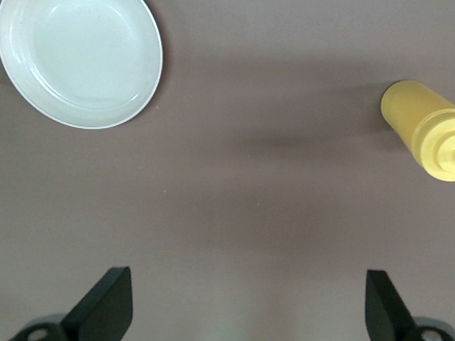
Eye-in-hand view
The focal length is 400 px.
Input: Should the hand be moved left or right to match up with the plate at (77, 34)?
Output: left
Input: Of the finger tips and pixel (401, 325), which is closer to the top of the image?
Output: the finger tips
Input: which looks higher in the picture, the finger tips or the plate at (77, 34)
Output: the plate at (77, 34)
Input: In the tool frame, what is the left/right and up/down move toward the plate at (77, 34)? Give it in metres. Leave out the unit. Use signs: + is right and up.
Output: [-0.232, 0.143]
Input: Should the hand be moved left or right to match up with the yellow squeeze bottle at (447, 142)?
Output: right
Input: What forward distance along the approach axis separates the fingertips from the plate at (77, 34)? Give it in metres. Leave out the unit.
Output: 0.343
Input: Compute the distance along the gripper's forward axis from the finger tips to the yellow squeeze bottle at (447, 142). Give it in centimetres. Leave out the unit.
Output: 18.3
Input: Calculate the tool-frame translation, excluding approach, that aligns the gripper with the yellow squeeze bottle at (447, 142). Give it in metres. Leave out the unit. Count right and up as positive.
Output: [0.157, 0.032]
